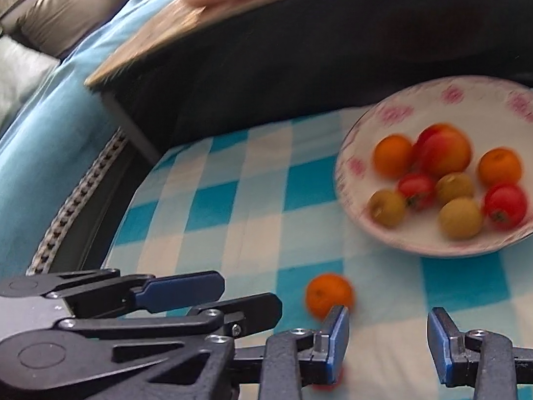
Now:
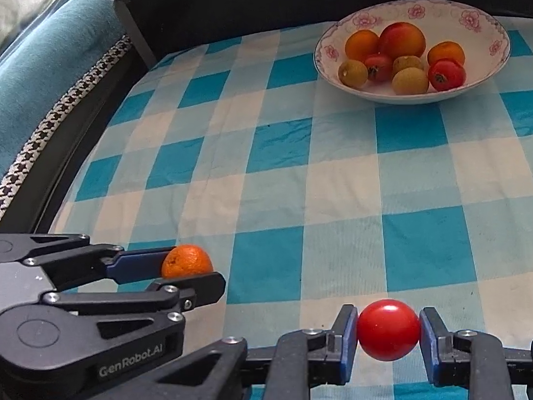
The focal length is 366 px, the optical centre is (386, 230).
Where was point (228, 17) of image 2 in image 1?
[229, 109]
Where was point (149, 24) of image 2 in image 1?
[142, 118]
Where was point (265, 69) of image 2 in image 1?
[279, 181]
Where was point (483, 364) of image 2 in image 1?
on the gripper
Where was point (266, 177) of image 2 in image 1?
hidden
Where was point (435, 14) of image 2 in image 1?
[475, 97]
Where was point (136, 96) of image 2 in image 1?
[139, 208]
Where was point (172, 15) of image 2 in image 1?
[166, 108]
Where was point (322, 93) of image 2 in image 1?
[350, 221]
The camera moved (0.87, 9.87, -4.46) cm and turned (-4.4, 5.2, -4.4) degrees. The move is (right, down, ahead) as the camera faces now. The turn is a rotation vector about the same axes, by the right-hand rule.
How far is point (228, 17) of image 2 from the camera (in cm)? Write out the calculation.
Same point in image 1: (229, 109)
Lens distortion: too large to triangulate
Estimated depth ≈ 38.3 cm
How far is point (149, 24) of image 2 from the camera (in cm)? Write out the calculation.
Same point in image 1: (142, 118)
Lens distortion: too large to triangulate
Estimated depth ≈ 37.7 cm
